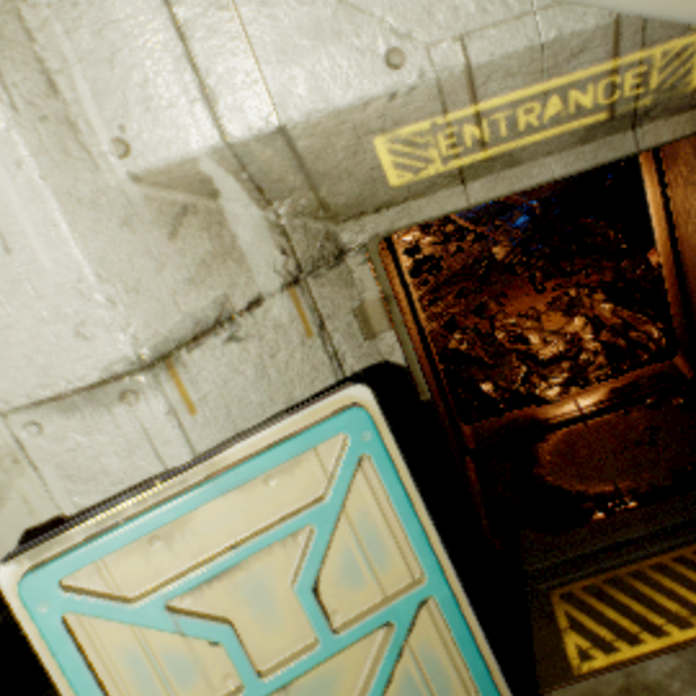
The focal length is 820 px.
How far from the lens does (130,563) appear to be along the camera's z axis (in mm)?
3507

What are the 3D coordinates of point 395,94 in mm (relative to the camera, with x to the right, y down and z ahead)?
(204, -997, 3200)

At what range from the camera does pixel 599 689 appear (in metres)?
4.25

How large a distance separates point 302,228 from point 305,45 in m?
0.95

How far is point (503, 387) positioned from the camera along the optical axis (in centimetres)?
683

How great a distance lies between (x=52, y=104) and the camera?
126 inches

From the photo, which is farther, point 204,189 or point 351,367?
point 351,367

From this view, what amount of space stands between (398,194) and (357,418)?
1067mm

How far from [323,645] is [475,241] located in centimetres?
715

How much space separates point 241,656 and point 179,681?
0.27 meters

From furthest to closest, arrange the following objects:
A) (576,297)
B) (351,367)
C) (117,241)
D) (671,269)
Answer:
(576,297)
(671,269)
(351,367)
(117,241)

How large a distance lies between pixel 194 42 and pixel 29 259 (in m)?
1.04

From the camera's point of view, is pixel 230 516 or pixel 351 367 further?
pixel 351 367

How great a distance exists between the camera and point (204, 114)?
3234 millimetres

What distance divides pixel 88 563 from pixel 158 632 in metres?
0.43

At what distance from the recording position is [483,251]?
31.8ft

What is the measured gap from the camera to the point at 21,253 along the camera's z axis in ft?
11.0

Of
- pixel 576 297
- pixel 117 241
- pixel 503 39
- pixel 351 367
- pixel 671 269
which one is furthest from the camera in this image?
pixel 576 297

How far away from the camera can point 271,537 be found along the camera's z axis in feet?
11.6

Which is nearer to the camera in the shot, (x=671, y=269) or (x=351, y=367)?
(x=351, y=367)

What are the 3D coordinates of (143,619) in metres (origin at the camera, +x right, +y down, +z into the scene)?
(-0.78, 1.07, 3.46)

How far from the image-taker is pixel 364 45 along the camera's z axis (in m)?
3.11

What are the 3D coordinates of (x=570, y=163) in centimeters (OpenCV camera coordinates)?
(108, -89, 382)
